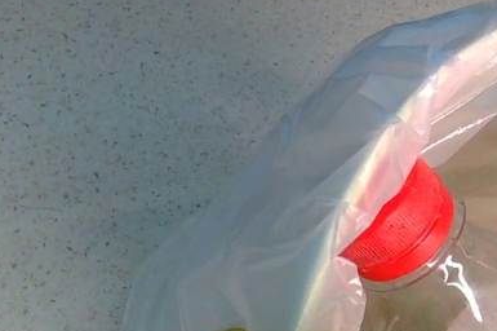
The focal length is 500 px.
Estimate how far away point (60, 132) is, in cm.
37.3
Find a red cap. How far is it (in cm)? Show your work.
Position in the image: (409, 229)
Edges: (368, 278), (443, 185)
Apparent span = √((443 - 368)² + (278 - 185)²) = 119 px
Real span ≈ 2.6 cm
Depth = focal length × real span / apparent span = 500 × 2.6 / 119 = 10.9 cm
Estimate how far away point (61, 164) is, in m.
0.365
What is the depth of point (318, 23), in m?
0.504
